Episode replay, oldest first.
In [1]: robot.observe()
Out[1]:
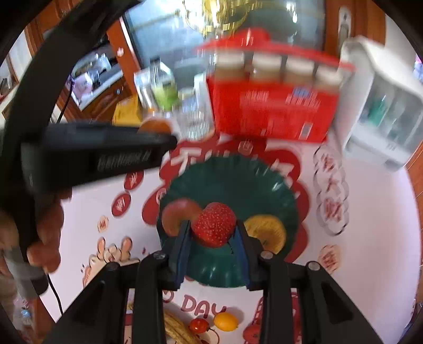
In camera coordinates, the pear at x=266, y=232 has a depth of 7.7 inches.
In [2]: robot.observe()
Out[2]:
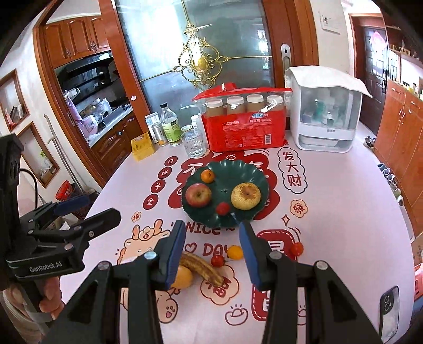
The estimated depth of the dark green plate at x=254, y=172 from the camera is 18.3 inches.
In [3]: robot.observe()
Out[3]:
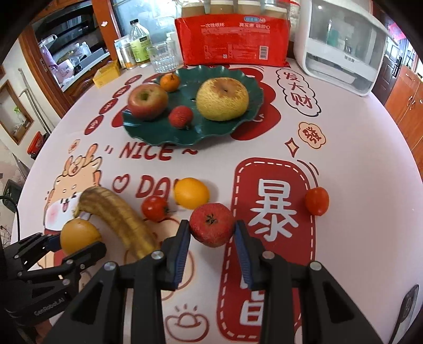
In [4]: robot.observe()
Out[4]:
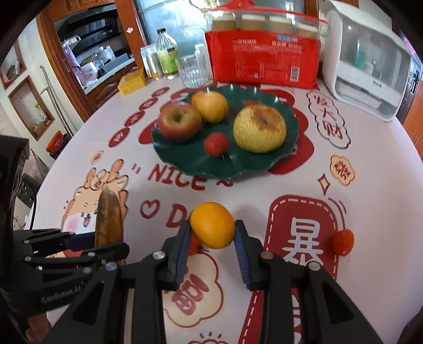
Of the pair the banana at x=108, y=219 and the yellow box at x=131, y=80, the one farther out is the yellow box.
